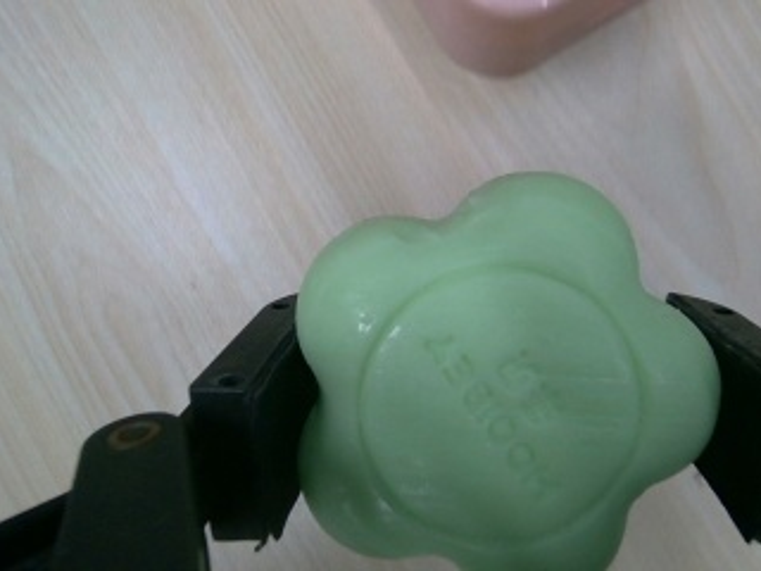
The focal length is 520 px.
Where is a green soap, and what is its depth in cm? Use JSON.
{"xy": [517, 379], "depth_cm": 6.7}
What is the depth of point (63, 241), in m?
0.156
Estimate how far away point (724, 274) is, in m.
0.161
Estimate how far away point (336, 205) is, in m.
0.158
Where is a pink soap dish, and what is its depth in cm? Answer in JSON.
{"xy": [495, 34], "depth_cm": 13.5}
